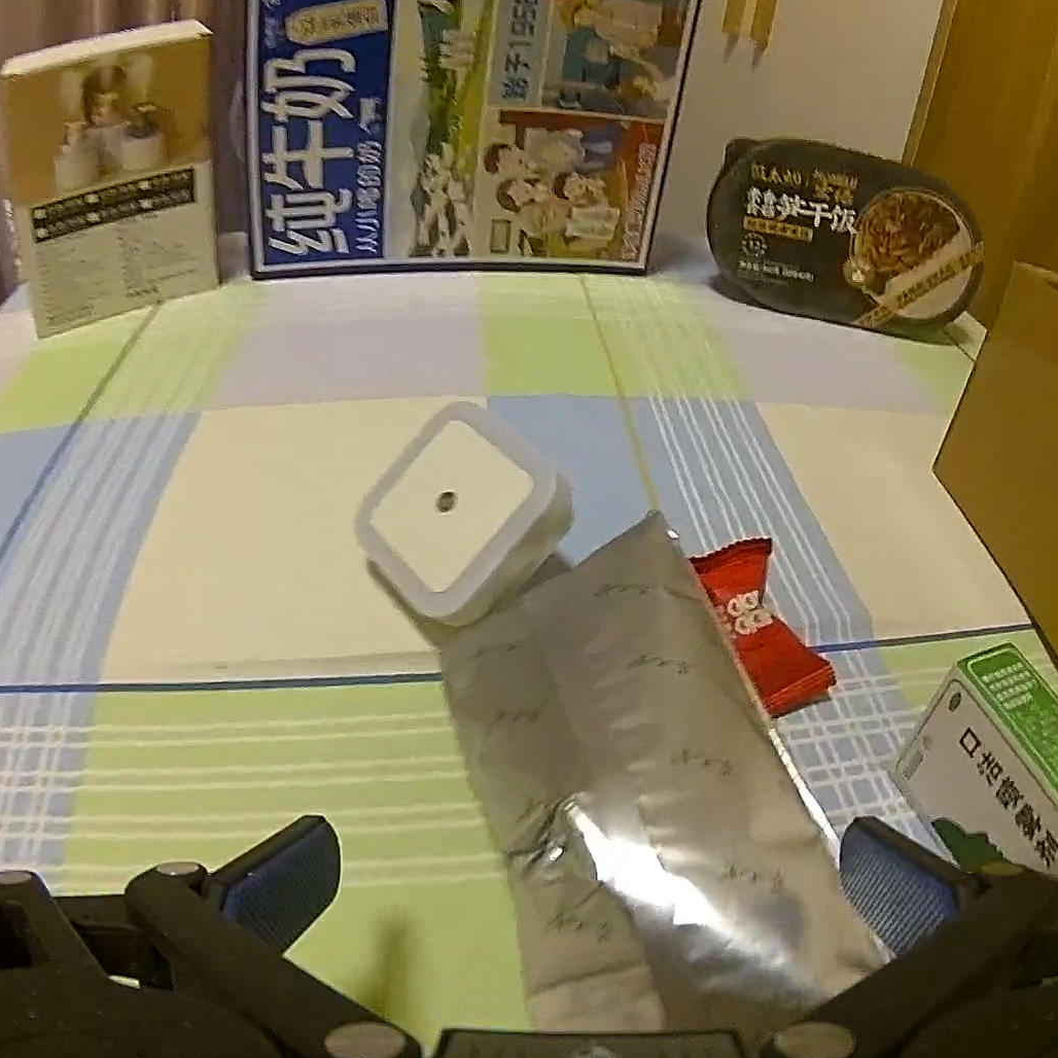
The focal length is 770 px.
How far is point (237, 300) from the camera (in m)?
0.422
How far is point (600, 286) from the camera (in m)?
0.487
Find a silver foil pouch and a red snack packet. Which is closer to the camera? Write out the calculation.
Silver foil pouch: pixel (666, 848), depth ~ 16.5 cm
Red snack packet: pixel (786, 672), depth ~ 25.6 cm
Comparison: 16.5 < 25.6
Closer to the camera: silver foil pouch
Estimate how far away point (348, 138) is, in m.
0.385
